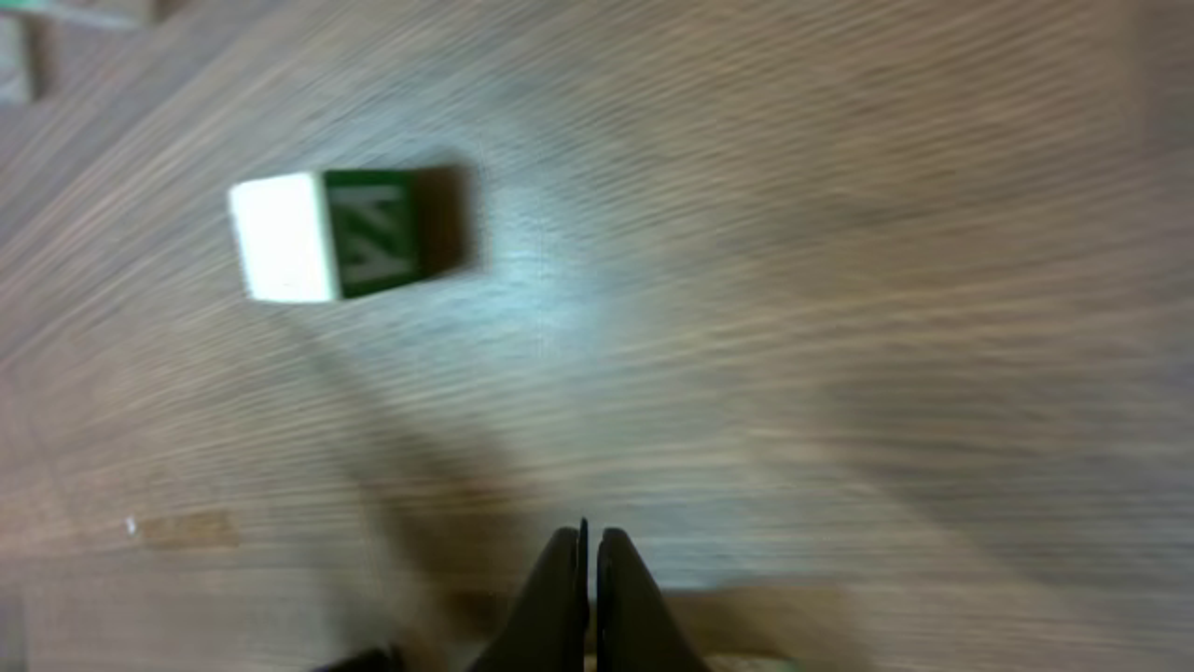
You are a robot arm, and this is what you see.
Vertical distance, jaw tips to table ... 50 mm
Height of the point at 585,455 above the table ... 0 mm
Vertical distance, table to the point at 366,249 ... 19 mm
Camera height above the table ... 125 mm
